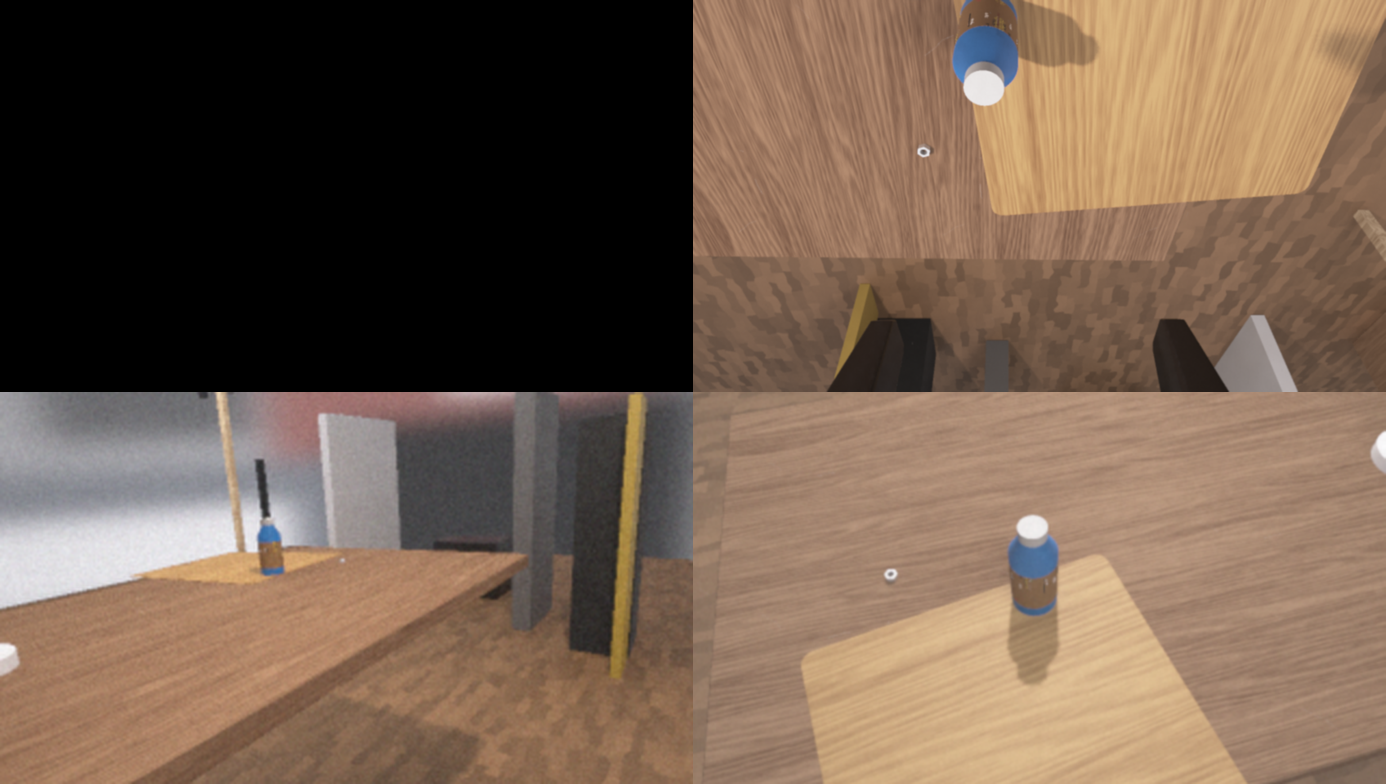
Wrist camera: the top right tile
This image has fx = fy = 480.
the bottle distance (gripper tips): 0.274 m.
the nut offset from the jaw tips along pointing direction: 0.370 m.
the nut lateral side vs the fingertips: Left.
